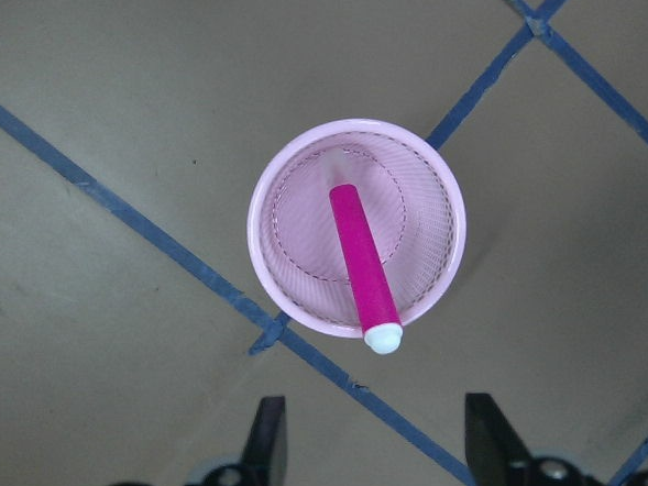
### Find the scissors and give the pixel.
Can't see any scissors

### Give the pixel coordinates of the cup.
x=255, y=232

### Which is closest to the camera between the pen and the point at x=167, y=234?
The pen

